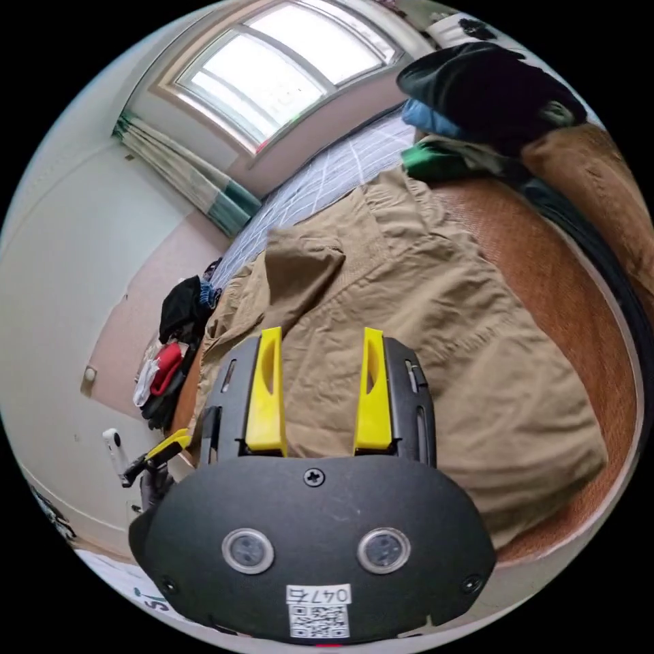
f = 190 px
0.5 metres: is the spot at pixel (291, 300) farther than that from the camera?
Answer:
No.
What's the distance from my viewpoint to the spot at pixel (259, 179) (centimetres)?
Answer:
It's roughly 180.8 centimetres from the lens.
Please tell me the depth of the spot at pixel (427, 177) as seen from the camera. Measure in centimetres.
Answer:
29.3 centimetres, roughly.
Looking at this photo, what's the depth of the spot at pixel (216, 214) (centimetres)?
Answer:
Close to 190.1 centimetres.
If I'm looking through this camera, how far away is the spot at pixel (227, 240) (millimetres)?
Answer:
It's 2193 millimetres away.
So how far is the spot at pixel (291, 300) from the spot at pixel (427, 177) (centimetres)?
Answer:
roughly 39.5 centimetres
